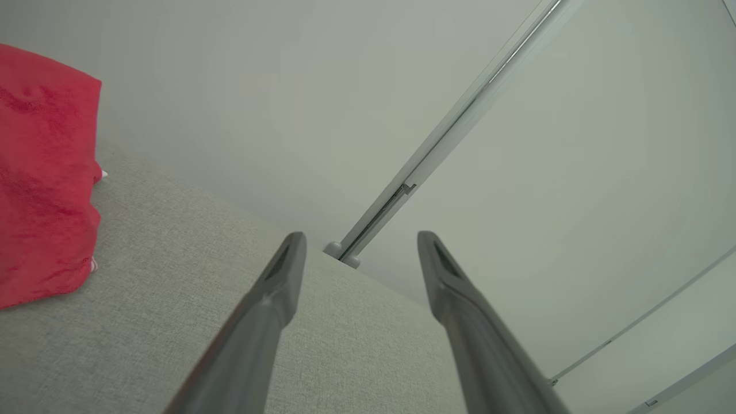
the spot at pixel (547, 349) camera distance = 1065 millimetres
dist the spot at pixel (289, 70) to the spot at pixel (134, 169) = 377 millimetres
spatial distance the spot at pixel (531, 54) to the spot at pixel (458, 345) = 735 millimetres
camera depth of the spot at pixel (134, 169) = 337 millimetres
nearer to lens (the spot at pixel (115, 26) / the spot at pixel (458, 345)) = The spot at pixel (458, 345)
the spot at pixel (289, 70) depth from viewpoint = 588 millimetres
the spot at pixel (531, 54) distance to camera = 597 millimetres
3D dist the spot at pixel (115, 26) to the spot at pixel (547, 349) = 1580 millimetres
